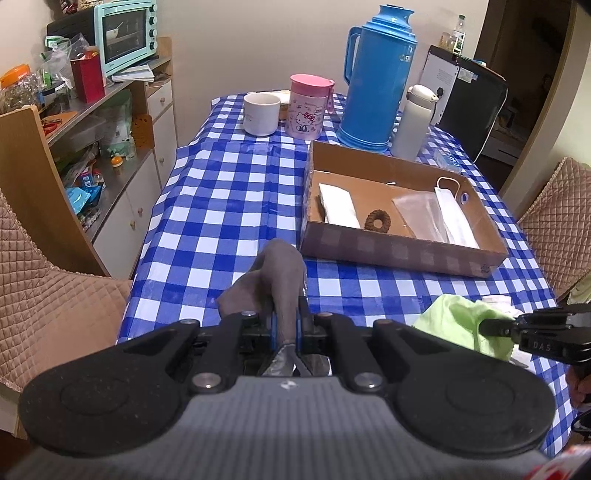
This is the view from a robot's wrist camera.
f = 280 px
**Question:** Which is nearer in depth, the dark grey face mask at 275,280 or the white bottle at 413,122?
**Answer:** dark grey face mask

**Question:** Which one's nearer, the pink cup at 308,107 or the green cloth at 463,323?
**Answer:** green cloth

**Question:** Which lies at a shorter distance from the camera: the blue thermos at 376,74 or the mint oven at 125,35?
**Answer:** blue thermos

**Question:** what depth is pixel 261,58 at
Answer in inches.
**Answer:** 43.3

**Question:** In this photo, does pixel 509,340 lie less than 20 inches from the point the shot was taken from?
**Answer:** yes

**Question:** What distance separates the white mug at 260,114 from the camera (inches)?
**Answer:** 21.8

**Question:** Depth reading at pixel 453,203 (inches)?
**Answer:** 17.7

